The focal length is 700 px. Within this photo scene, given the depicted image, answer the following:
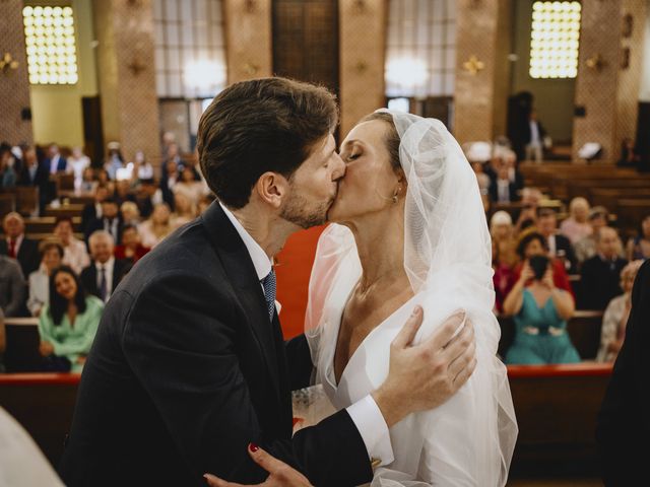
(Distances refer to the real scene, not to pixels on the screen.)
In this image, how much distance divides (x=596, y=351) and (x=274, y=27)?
15284 millimetres

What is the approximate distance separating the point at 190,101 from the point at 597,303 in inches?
595

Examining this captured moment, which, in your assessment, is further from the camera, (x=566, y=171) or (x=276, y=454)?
(x=566, y=171)

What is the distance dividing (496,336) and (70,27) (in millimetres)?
23020

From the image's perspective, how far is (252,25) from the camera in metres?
18.2

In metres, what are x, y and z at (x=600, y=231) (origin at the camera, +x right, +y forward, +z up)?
(2.83, 7.13, 0.12)

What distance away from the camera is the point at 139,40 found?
17.7 metres

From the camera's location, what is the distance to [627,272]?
5.49 meters

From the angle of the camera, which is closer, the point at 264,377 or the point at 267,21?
the point at 264,377

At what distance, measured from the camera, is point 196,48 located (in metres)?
19.2

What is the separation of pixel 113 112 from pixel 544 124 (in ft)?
48.6

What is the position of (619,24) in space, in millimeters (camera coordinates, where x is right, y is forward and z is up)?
(7444, 17609, 5541)

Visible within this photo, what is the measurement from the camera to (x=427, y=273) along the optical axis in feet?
7.10

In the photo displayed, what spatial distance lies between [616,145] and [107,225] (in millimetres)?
14346

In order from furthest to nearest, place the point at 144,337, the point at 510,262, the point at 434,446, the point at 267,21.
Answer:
the point at 267,21
the point at 510,262
the point at 434,446
the point at 144,337

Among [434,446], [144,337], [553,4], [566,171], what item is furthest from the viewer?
[553,4]

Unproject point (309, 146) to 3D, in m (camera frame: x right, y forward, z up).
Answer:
(-0.04, 1.77, 0.25)

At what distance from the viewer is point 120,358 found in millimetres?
1635

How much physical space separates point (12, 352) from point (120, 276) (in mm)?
1178

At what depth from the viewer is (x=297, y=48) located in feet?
63.5

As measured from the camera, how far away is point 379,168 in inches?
84.8

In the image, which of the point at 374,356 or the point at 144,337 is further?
the point at 374,356

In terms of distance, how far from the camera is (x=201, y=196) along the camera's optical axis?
965 centimetres
